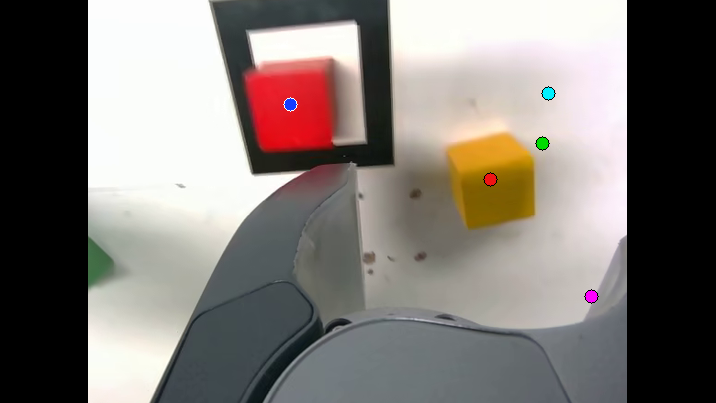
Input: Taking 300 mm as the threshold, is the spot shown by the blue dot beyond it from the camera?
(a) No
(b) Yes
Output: (a) No
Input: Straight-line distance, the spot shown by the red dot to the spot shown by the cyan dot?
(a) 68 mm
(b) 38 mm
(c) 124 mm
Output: (a) 68 mm
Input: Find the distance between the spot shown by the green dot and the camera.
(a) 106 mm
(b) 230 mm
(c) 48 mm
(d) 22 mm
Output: (b) 230 mm
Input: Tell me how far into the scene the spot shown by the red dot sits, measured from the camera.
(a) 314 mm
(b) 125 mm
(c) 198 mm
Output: (c) 198 mm
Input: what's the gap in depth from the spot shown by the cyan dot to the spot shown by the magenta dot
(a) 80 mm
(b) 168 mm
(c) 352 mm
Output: (a) 80 mm
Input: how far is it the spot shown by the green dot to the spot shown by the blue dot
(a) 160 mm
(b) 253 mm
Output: (a) 160 mm
